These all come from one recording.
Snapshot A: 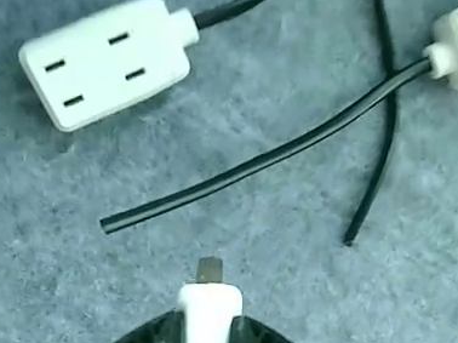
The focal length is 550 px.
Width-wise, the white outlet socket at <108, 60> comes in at 0.03 m.
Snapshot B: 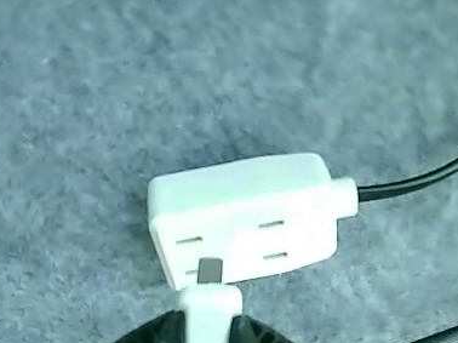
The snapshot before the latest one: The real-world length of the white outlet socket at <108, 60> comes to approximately 0.05 m.
